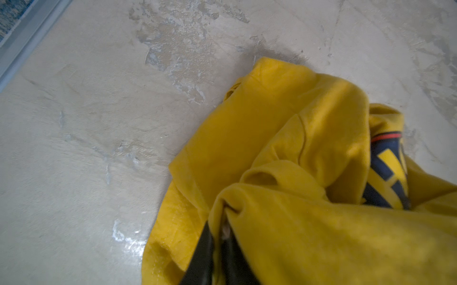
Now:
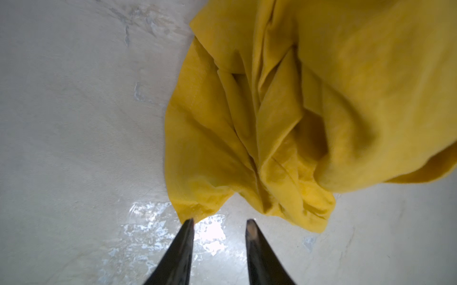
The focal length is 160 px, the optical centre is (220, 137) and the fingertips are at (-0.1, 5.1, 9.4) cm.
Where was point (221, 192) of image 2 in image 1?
out of view
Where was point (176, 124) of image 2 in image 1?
[153, 269]
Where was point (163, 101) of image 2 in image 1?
[141, 238]
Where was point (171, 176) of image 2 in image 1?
out of view
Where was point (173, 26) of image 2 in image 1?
[155, 158]
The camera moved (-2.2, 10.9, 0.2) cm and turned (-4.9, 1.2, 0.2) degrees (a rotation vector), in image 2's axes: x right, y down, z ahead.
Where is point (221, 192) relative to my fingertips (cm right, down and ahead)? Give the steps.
Match in image 1: out of view, so can't triangulate
Depth ≈ 13.4 cm
Right of the camera ≈ 0.1 cm
Down from the camera ≈ 4.3 cm
Offset = (right, down, depth) - fingertips = (0.1, 4.3, 13.4) - (-0.1, 5.1, 9.4) = (0.2, -0.8, 4.0) cm
If I closed now, would that point be between the fingertips? no
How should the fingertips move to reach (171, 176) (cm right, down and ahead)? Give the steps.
Match in image 1: out of view, so can't triangulate
Depth ≈ 14.7 cm
Right of the camera ≈ -4.4 cm
Down from the camera ≈ 3.3 cm
Offset = (right, down, depth) - fingertips = (-4.4, 3.3, 14.7) - (-0.1, 5.1, 9.4) = (-4.3, -1.8, 5.3) cm
If I closed now, would that point be between the fingertips? no
